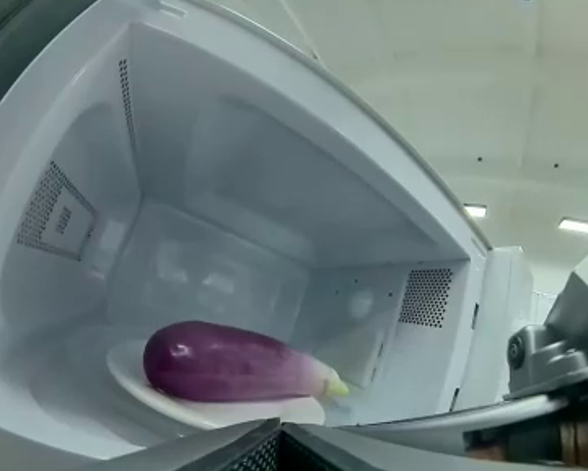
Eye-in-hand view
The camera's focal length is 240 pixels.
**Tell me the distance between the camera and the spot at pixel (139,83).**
4.8 inches

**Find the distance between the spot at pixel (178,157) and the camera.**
7.8 inches

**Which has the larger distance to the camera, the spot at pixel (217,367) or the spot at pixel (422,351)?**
the spot at pixel (422,351)

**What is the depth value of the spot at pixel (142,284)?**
11.3 inches

